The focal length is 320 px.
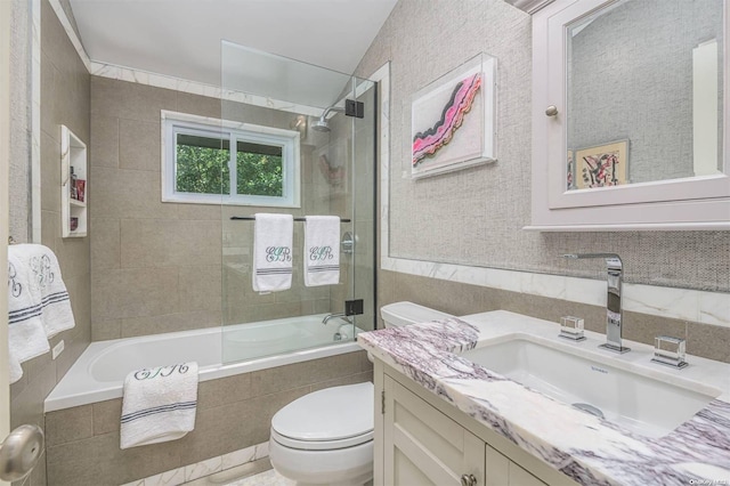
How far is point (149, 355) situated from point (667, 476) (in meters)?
2.66

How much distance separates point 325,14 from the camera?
1973 millimetres

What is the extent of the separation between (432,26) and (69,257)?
7.52ft

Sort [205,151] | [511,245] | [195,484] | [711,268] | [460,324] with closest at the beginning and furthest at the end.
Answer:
[711,268]
[460,324]
[511,245]
[195,484]
[205,151]

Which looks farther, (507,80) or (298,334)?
(298,334)

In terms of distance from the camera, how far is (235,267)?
1.88 m

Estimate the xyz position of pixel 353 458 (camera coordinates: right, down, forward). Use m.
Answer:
(-0.05, 0.85, 1.28)

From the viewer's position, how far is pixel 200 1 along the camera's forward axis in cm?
182

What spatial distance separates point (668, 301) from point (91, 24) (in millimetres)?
2975

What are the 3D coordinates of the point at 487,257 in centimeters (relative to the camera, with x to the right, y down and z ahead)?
(53, 6, 139)

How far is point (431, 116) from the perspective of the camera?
1.65 meters

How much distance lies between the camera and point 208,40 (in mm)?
2072

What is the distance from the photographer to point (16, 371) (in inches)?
32.5

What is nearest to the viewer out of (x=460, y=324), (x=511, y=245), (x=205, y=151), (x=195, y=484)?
(x=460, y=324)

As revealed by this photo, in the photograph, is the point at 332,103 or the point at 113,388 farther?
the point at 332,103

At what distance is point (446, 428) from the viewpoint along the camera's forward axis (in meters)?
0.73

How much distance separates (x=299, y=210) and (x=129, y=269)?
131 cm

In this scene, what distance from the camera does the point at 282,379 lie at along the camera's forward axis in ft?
6.02

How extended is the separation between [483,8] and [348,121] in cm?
102

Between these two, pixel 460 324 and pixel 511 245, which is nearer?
pixel 460 324

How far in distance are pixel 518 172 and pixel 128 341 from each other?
101 inches

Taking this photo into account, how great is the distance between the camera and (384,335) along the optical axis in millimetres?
963

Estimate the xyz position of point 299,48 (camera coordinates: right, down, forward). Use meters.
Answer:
(-0.44, -1.32, 2.19)
